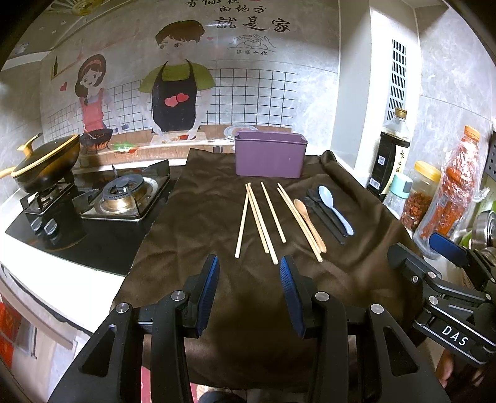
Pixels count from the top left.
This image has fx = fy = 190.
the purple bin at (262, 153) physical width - 179 mm.
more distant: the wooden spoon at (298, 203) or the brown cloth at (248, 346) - The wooden spoon.
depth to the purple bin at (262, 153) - 466 mm.
